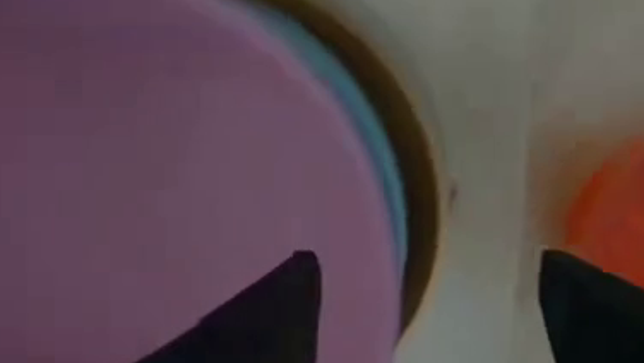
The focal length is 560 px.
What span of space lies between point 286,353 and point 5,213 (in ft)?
0.439

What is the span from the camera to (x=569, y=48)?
26.1 centimetres

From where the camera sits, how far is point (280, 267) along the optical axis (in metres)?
0.094

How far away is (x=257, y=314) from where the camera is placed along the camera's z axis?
7.6cm

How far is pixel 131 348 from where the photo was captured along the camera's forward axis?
0.186 m

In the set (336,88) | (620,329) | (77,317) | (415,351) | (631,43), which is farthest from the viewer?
(415,351)

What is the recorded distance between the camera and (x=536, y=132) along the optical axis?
0.892 ft

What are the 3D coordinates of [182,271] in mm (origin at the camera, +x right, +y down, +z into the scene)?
(-46, 30, 192)

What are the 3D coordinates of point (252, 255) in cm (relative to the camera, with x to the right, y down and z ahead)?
(-2.2, 2.5, 18.8)

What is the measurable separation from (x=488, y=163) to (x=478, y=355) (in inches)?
4.29

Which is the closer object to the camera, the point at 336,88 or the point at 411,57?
the point at 336,88

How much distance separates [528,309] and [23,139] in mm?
248

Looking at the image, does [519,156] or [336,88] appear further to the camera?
[519,156]

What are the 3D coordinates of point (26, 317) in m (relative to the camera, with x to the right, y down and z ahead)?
(-0.088, 0.041, 0.178)

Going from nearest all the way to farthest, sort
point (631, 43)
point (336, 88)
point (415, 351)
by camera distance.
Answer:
1. point (336, 88)
2. point (631, 43)
3. point (415, 351)

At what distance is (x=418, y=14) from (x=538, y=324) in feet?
0.585

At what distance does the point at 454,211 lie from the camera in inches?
11.22

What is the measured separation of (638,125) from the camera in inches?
10.50

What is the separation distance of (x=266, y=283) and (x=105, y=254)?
0.117 meters

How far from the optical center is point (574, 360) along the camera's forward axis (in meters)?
0.087

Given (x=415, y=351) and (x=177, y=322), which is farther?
(x=415, y=351)

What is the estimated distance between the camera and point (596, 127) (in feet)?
0.882
